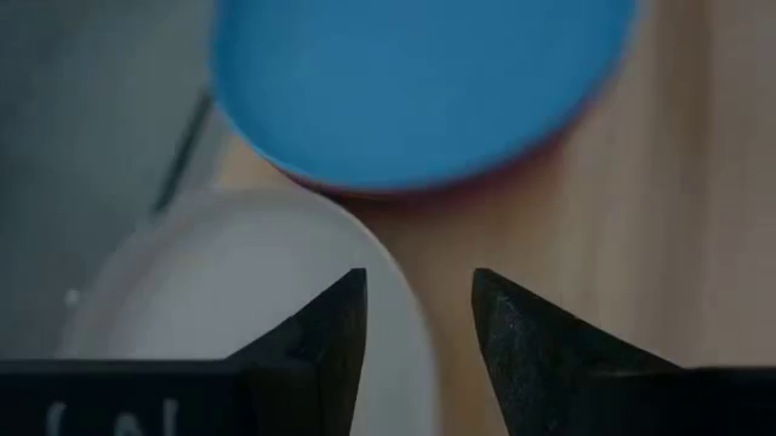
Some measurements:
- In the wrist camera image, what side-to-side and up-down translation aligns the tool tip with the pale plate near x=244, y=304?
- The move is 7.9 centimetres to the left and 4.4 centimetres down.
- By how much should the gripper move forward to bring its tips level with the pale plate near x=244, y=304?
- I'd say 6.3 centimetres.
